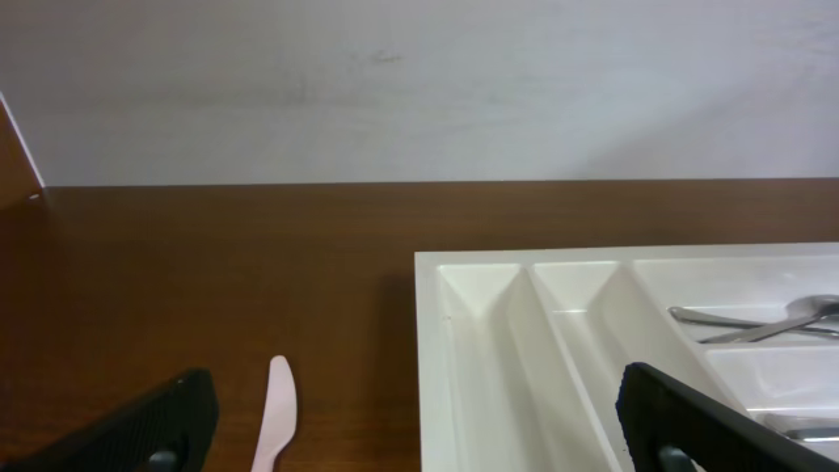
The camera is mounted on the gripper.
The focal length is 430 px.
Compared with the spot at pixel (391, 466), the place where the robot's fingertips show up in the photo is higher.
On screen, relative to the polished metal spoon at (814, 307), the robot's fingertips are lower.
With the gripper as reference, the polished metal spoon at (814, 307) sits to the right.
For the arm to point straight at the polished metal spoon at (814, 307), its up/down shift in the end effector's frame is 6 in down.
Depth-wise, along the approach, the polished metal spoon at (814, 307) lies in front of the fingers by 9 in.
